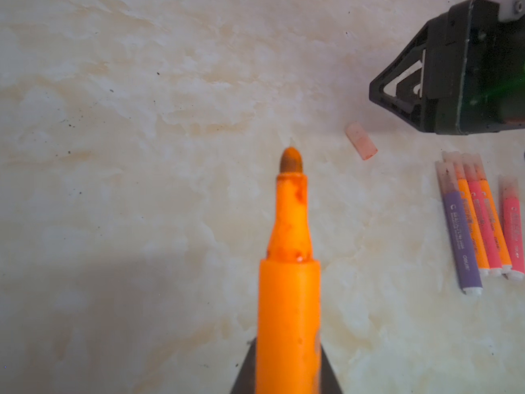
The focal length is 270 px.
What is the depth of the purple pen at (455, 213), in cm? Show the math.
Real span ≈ 13.5 cm
Edge pixels: (444, 162), (473, 295)
Apparent span = √((473 − 444)² + (295 − 162)²) = 136 px
Depth = focal length × real span / apparent span = 270 × 13.5 / 136 = 26.8 cm
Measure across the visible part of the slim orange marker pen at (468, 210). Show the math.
Real span ≈ 13.2 cm
Edge pixels: (450, 152), (488, 272)
Apparent span = √((488 − 450)² + (272 − 152)²) = 126 px
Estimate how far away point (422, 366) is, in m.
0.21
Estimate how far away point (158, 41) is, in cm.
23.7
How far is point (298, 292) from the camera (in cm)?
6.4
